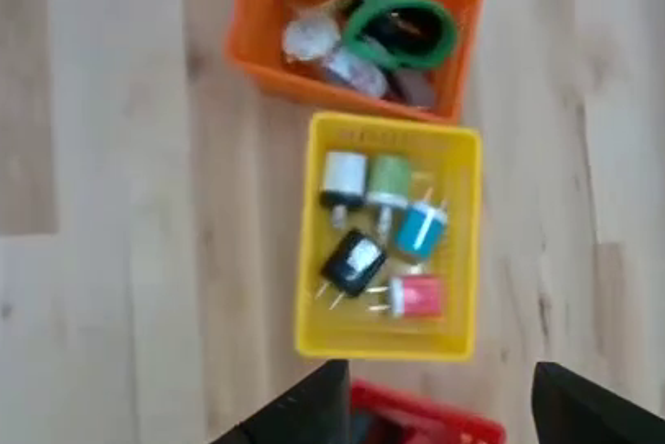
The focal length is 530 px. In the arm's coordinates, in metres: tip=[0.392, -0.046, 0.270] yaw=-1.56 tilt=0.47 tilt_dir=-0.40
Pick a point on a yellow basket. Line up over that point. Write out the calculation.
Yellow basket: at (346, 331)
Spot straight below the gripper: (330, 346)
Gap right in the picture ≈ 0.011 m
Gap up in the picture ≈ 0.010 m
Picture right, in the arm's axes = (cos(yaw), sin(yaw)) = (cos(-1.56), sin(-1.56)) = (0.011, -1.000)
Picture up, in the arm's axes = (-sin(yaw), cos(yaw)) = (1.000, 0.011)
Move = gap right · picture right + gap up · picture up = 0.011 · (0.011, -1.000) + 0.010 · (1.000, 0.011) = (0.010, -0.011) m
Target = tip + move = (0.392, -0.046) + (0.010, -0.011) = (0.402, -0.057) m
Length of the move = √(0.010² + (-0.011)²) = 0.015 m
Lined up before the move (within 0.02 m)? 0.015 < 0.02, so yes
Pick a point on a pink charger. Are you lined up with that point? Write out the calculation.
Pink charger: at (415, 290)
Spot straight below the gripper: (330, 346)
Gap right in the picture ≈ 0.057 m
Gap up in the picture ≈ 0.039 m
Picture right, in the arm's axes = (cos(yaw), sin(yaw)) = (cos(-1.56), sin(-1.56)) = (0.011, -1.000)
Picture up, in the arm's axes = (-sin(yaw), cos(yaw)) = (1.000, 0.011)
Move = gap right · picture right + gap up · picture up = 0.057 · (0.011, -1.000) + 0.039 · (1.000, 0.011) = (0.040, -0.057) m
Target = tip + move = (0.392, -0.046) + (0.040, -0.057) = (0.432, -0.103) m
Length of the move = √(0.040² + (-0.057)²) = 0.070 m
Lined up (within 0.02 m)? 0.070 ≥ 0.02, so no
